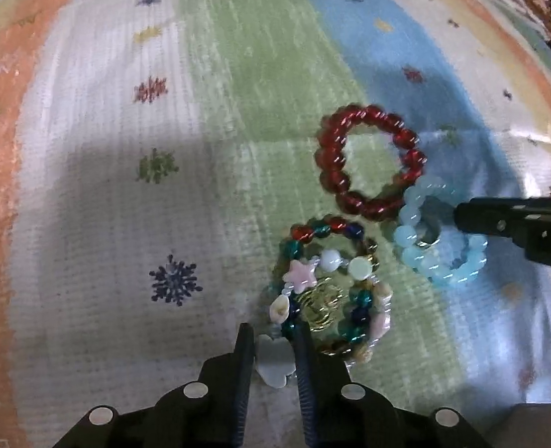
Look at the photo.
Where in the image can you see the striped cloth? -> (66, 228)
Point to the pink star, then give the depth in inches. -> (300, 274), 5.2in
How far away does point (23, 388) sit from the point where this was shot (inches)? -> 3.6in
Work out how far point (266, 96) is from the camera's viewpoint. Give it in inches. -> 6.8in
